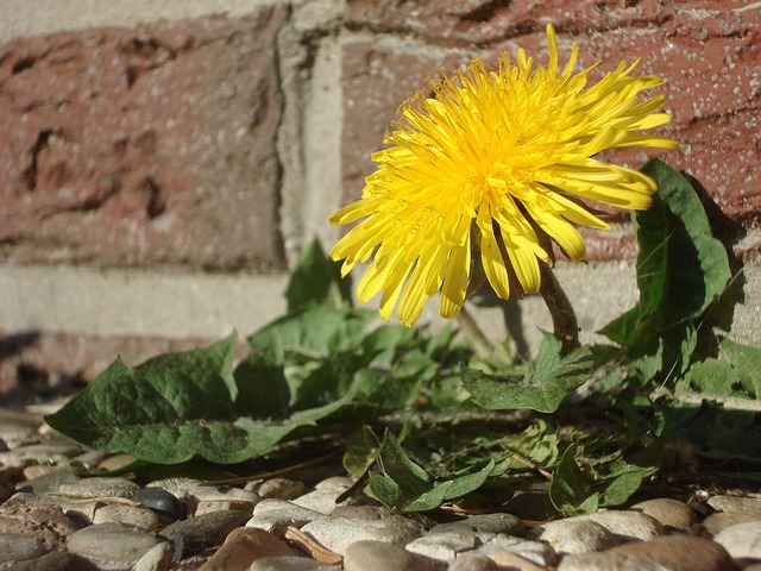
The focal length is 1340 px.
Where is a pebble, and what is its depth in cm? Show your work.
Location: (362, 531)
Endpoints: (302, 531), (421, 529)
Span in pixels = √((421 − 302)² + (531 − 529)²) = 119 px
Real span ≈ 1.3 cm
Distance = focal length × real span ÷ span in pixels = 1340 × 1.3 ÷ 119 = 14.6 cm
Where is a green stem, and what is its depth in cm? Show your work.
Location: (559, 309)
Endpoints: (541, 263), (573, 349)
Span in pixels = √((573 − 541)² + (349 − 263)²) = 92 px
Real span ≈ 1.2 cm
Distance = focal length × real span ÷ span in pixels = 1340 × 1.2 ÷ 92 = 17.5 cm
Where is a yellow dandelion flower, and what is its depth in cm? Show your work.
Location: (494, 180)
Endpoints: (344, 273), (658, 77)
Span in pixels = √((658 − 344)² + (273 − 77)²) = 370 px
Real span ≈ 4.5 cm
Distance = focal length × real span ÷ span in pixels = 1340 × 4.5 ÷ 370 = 16.3 cm
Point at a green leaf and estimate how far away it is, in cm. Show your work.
Location: (178, 411)
Endpoints: (48, 415), (345, 406)
Span in pixels = √((345 − 48)² + (415 − 406)²) = 297 px
Real span ≈ 4.0 cm
Distance = focal length × real span ÷ span in pixels = 1340 × 4.0 ÷ 297 = 18.0 cm
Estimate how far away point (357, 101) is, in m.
0.209
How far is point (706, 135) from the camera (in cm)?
17.8
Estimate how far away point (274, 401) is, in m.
0.191
